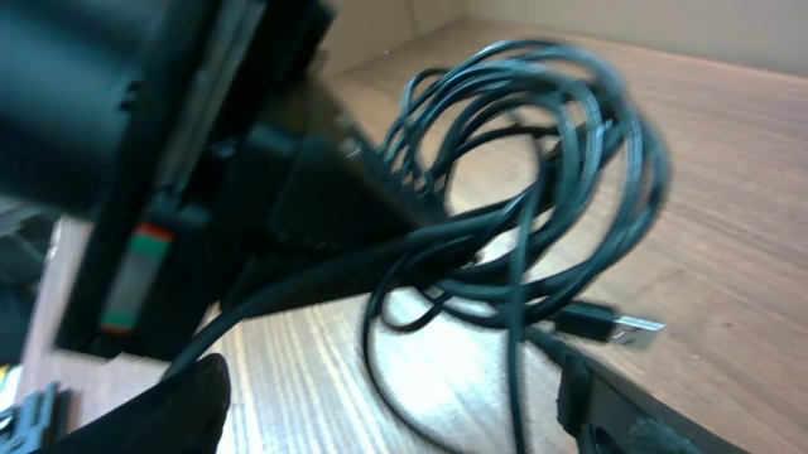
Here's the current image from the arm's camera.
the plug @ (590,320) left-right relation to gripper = right
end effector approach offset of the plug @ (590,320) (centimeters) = 2
